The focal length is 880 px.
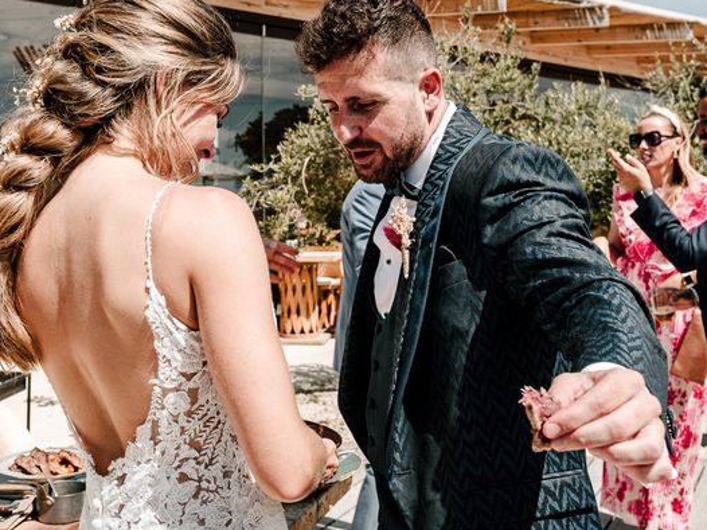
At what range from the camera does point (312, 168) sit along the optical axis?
9460 millimetres

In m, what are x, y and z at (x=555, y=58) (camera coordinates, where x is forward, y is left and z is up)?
(15.10, -3.47, 3.54)

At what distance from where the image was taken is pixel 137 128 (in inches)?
66.3

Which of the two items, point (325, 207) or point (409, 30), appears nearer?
point (409, 30)

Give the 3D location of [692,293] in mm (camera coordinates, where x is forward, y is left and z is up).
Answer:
(4166, -1588, -134)

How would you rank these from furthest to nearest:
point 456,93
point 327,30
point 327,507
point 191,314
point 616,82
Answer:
point 616,82 → point 456,93 → point 327,507 → point 327,30 → point 191,314

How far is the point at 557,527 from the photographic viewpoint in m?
1.77

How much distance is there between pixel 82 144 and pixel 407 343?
29.8 inches

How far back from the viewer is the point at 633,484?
182 inches

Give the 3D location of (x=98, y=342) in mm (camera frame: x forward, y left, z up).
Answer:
(1615, 472, -143)

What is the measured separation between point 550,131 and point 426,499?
6.66 metres

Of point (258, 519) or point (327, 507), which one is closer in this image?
point (258, 519)

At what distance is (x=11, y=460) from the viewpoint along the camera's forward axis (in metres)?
2.66

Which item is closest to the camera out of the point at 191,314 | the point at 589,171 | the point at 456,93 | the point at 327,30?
the point at 191,314

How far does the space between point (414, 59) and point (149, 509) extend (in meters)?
1.12

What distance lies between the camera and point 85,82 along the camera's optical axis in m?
1.66

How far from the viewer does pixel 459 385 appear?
1.74 meters

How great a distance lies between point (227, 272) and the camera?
1506 millimetres

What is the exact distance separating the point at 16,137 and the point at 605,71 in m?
16.0

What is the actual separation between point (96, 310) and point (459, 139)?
816mm

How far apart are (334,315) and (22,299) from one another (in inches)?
365

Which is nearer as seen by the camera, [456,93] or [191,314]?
[191,314]

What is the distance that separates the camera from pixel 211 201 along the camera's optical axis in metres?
1.55
